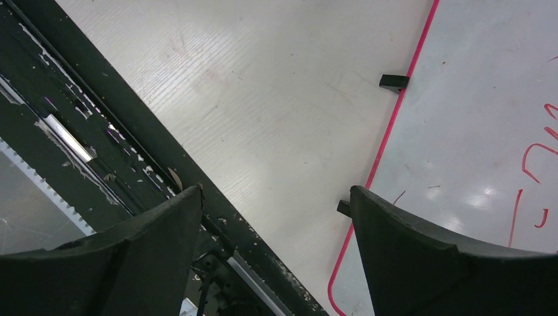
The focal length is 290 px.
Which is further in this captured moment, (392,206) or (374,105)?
(374,105)

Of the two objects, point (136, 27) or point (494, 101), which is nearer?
point (494, 101)

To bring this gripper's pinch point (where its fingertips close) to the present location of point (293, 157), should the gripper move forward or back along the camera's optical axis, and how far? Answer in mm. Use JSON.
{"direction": "forward", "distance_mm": 202}

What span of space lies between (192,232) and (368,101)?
10.78 inches

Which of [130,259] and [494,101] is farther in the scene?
[494,101]

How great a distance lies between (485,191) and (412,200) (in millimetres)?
64

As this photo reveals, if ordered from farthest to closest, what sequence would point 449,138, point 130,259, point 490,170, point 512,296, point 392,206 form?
point 449,138
point 490,170
point 392,206
point 130,259
point 512,296

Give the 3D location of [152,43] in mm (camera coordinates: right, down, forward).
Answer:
(-144, -134, 326)

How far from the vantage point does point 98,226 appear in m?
0.363

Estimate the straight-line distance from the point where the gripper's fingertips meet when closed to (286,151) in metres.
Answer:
0.203

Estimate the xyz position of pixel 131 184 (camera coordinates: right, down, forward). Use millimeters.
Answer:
(-184, 32, 356)

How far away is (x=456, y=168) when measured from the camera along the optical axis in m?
0.267

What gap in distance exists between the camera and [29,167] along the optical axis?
0.349 m

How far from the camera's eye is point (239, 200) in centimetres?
36.3

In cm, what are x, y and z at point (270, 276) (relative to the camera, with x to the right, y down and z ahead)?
(-1.0, 16.7, 40.2)

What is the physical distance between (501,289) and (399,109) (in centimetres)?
29.0

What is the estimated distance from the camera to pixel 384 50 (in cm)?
32.7

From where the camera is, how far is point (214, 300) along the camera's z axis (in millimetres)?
381

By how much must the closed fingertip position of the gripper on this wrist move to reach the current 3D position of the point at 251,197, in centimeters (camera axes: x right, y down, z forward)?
(-3.1, 3.2, 21.3)

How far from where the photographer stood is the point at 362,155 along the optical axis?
0.350 metres

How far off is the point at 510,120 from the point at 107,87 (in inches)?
16.72

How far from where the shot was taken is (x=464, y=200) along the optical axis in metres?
0.259

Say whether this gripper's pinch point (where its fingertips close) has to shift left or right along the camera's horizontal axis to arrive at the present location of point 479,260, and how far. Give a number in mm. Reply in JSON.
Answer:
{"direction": "right", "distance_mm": 40}

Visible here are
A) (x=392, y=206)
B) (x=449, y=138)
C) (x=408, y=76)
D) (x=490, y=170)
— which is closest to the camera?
(x=392, y=206)

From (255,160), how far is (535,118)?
0.270m

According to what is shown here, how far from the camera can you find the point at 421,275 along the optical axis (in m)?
0.075

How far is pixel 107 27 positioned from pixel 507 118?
0.417 m
